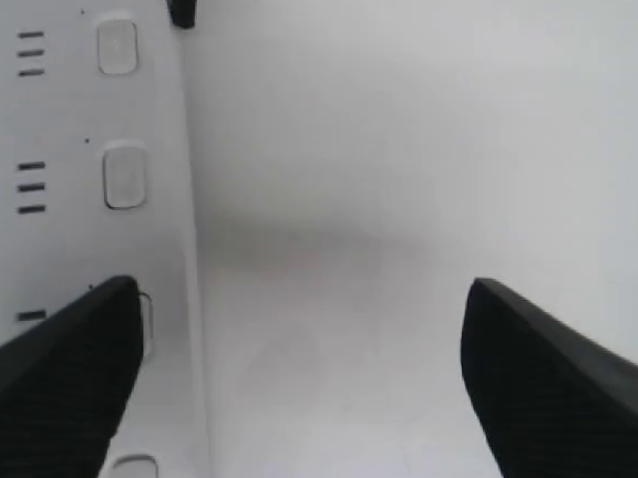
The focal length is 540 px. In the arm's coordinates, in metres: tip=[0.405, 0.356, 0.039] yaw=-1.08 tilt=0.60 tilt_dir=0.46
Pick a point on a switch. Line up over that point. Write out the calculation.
Switch: at (117, 56)
Going straight down, the gripper lands at: (291, 336)
Offset right in the image ≈ -0.056 m
Offset up in the image ≈ 0.082 m
Image right, in the arm's axes = (cos(yaw), sin(yaw)) = (cos(-1.08), sin(-1.08)) = (0.471, -0.882)
Image up, in the arm's axes = (-sin(yaw), cos(yaw)) = (0.882, 0.471)
Move = offset right × image right + offset up × image up = -0.056 × (0.471, -0.882) + 0.082 × (0.882, 0.471) = (0.046, 0.088) m
Target = tip + move = (0.405, 0.356) + (0.046, 0.088) = (0.451, 0.444) m
Distance to move = √(0.046² + 0.088²) = 0.099 m
Lined up before moving (within 0.02 m)? 0.099 ≥ 0.02, so no
